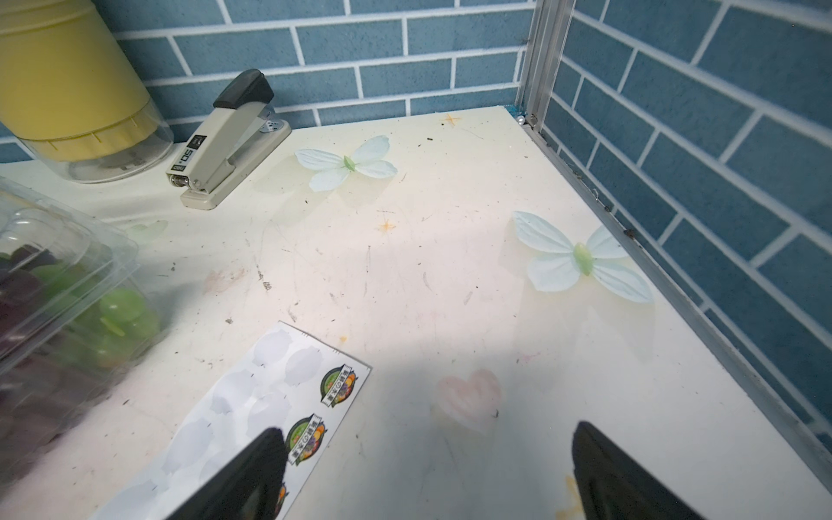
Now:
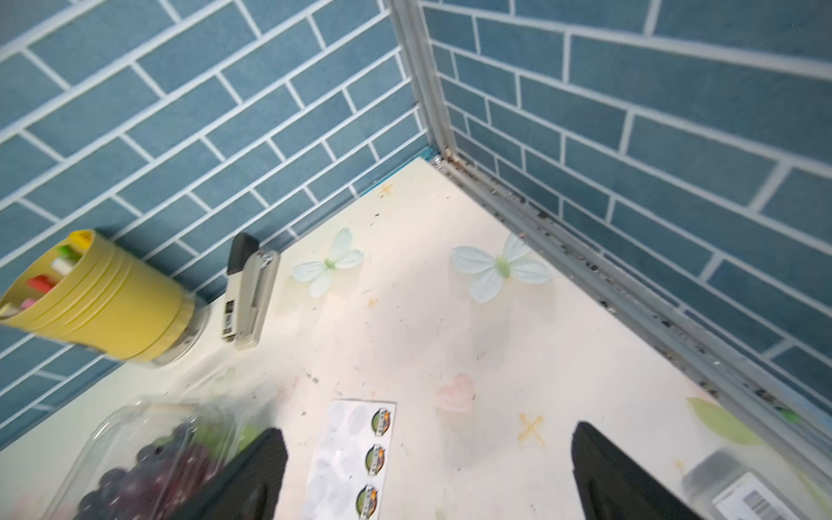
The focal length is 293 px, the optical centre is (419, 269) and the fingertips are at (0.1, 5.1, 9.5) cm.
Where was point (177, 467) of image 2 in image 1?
out of view
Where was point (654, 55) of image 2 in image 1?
out of view
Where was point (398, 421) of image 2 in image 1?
[364, 396]
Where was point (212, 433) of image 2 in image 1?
[65, 275]
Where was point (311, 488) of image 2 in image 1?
[183, 435]
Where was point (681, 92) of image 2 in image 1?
out of view
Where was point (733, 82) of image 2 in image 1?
out of view
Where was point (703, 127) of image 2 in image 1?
out of view
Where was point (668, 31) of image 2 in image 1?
out of view
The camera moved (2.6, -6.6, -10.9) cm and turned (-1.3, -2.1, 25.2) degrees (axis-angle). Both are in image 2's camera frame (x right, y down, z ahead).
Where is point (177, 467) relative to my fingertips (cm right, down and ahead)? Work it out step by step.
In image 1: out of view, so can't triangulate
Depth ≈ 24.2 cm
Right of the camera ≈ -20.2 cm
Down from the camera ≈ 15.3 cm
From the fingertips = (right, down, depth) - fingertips = (-20.2, 15.3, 24.2) - (0.1, 5.1, 9.5) = (-20.3, 10.2, 14.7) cm
Between the fingers? no
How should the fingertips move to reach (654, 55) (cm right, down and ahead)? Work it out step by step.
In image 1: out of view, so can't triangulate
Depth ≈ 19.7 cm
Right of the camera ≈ 15.8 cm
Down from the camera ≈ -13.5 cm
From the fingertips = (right, down, depth) - fingertips = (15.8, -13.5, 19.7) - (0.1, 5.1, 9.5) = (15.7, -18.6, 10.2) cm
Between the fingers? no
